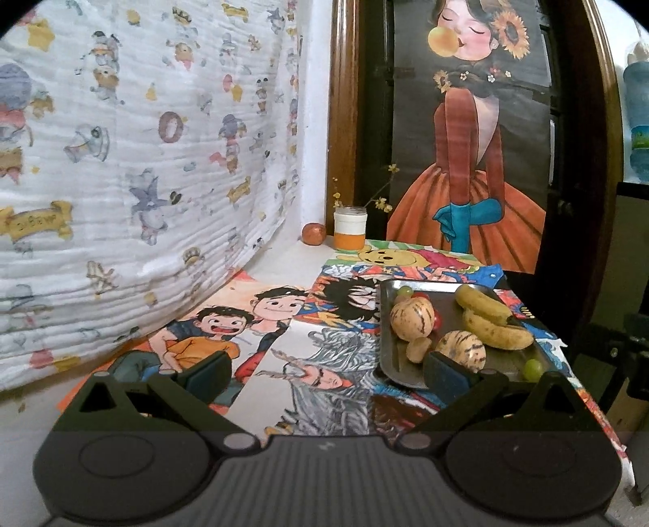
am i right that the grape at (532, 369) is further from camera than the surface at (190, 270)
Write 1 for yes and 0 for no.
0
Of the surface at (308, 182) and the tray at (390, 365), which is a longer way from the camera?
surface at (308, 182)
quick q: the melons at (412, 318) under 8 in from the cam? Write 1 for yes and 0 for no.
0
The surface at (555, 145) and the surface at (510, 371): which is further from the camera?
surface at (555, 145)
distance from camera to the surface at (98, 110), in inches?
6.5
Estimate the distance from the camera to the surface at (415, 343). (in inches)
12.2
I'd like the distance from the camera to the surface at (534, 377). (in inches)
9.8
